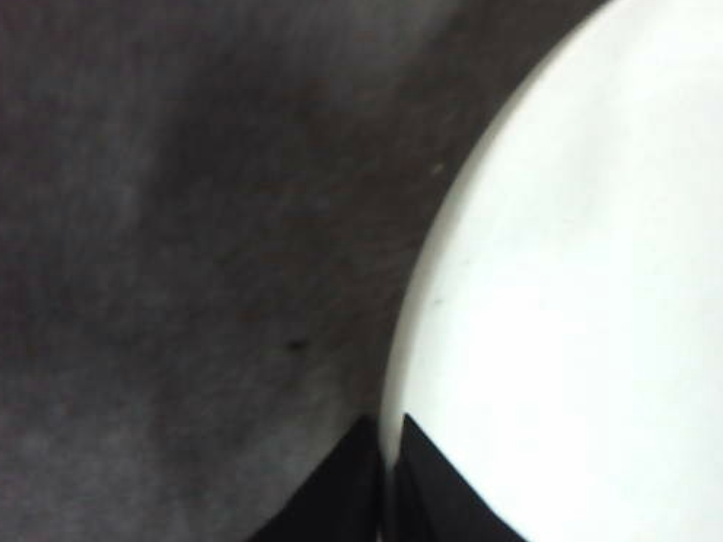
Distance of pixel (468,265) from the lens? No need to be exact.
14 cm
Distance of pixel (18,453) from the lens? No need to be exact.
12 cm
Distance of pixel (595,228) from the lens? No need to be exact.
15 cm
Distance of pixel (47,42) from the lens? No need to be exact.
11 cm
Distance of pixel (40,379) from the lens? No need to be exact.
12 cm
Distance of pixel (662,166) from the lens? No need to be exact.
16 cm
